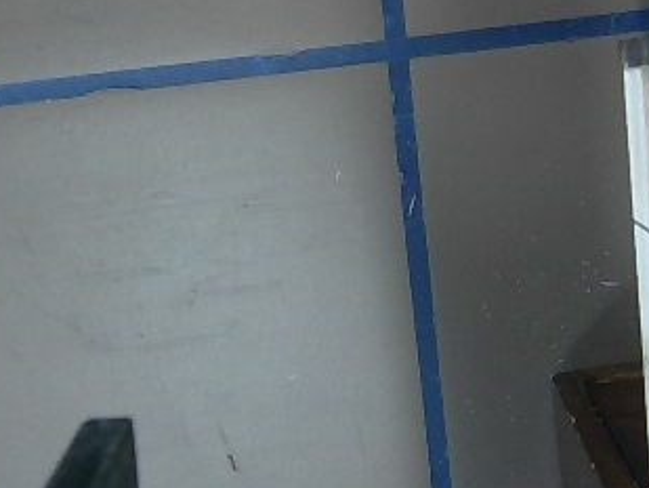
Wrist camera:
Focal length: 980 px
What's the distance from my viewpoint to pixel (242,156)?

~45.3cm

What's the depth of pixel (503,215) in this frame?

~45.4cm

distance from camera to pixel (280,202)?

~45.7cm

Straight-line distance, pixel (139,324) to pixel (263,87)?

~12.8cm

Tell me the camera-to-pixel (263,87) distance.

~44.5cm

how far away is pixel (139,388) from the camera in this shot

~48.2cm

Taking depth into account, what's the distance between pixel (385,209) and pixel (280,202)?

~4.9cm

